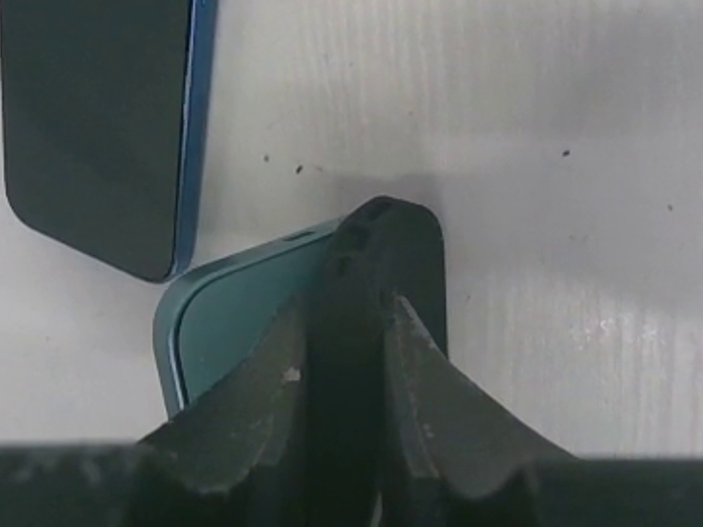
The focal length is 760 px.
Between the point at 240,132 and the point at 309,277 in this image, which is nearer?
the point at 309,277

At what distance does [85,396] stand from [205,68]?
13.1 centimetres

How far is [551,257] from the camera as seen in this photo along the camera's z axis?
172mm

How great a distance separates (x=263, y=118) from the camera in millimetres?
193

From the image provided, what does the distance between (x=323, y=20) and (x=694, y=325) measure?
0.356 feet

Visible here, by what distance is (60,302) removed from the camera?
25.3 cm

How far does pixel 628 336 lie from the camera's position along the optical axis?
0.170 m

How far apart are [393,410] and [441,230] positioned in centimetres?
9.4

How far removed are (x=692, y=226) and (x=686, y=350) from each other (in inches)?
1.12

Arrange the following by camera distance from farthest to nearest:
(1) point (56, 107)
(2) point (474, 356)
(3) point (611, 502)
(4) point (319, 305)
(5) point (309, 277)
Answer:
(1) point (56, 107) > (2) point (474, 356) > (5) point (309, 277) > (4) point (319, 305) > (3) point (611, 502)

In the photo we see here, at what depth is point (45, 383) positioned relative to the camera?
272 millimetres

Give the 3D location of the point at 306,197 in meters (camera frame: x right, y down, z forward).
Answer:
(-0.012, -0.017, 0.196)

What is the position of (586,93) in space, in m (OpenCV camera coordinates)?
(0.049, -0.036, 0.156)

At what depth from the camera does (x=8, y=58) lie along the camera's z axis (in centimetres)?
22.0

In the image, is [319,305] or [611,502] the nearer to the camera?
[611,502]

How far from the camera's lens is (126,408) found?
25.6 centimetres

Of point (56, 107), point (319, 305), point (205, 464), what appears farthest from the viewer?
point (56, 107)

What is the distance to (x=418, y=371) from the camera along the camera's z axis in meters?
0.103

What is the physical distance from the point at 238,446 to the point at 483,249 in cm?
11.1

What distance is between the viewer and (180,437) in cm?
8.2

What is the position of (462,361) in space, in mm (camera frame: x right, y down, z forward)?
(28, 25, 192)

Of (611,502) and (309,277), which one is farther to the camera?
(309,277)

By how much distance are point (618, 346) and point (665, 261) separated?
23 mm
